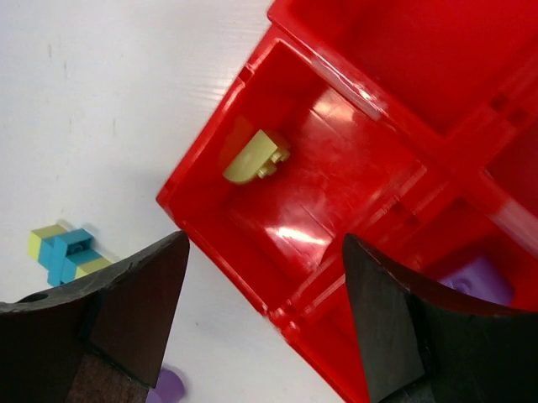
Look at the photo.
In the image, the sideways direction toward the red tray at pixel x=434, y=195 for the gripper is right.
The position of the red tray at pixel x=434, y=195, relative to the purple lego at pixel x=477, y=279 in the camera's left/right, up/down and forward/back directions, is 1.6 in to the left, 1.9 in up and 1.3 in back.
